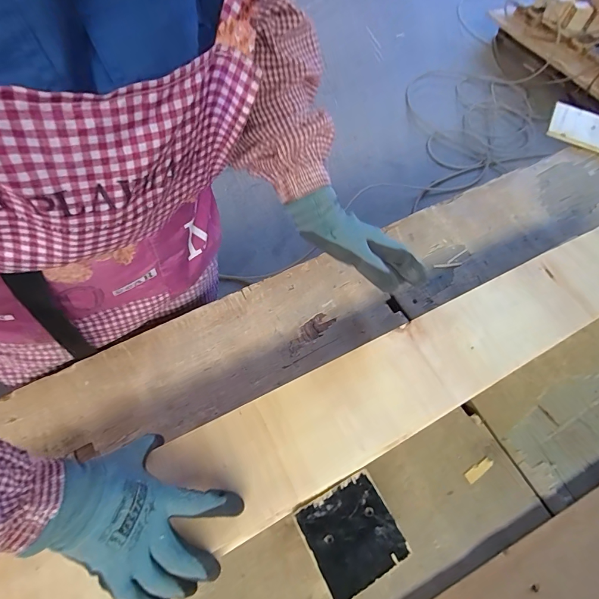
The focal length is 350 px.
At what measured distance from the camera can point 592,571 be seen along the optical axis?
15.55 inches

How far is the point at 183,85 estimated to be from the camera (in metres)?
0.22

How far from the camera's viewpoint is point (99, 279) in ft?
1.22

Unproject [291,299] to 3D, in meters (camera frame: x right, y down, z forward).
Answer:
(-0.013, 0.000, 0.561)

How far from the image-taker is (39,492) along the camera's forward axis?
25.8cm

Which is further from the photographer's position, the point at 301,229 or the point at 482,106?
the point at 482,106

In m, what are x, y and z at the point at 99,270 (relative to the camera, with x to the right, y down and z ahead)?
(-0.203, -0.030, 0.358)

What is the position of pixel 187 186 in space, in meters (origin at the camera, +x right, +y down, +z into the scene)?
(-0.098, -0.098, 0.308)

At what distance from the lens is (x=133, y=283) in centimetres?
41.9

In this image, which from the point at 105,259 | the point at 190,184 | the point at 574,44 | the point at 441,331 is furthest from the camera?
the point at 574,44

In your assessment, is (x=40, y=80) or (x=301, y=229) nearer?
(x=40, y=80)

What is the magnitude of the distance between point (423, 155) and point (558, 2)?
93.0 centimetres

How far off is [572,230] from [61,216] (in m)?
0.77

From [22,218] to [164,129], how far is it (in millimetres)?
104

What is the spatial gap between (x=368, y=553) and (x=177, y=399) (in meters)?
0.29

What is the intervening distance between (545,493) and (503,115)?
5.899 ft

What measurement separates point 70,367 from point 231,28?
0.47 m

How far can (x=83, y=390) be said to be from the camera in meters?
0.48

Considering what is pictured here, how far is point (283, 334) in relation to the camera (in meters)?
0.53

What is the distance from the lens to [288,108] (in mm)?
334

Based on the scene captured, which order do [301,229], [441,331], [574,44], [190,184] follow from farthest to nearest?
[574,44] > [441,331] > [301,229] > [190,184]

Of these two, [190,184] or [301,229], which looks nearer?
[190,184]

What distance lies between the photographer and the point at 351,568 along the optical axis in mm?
347
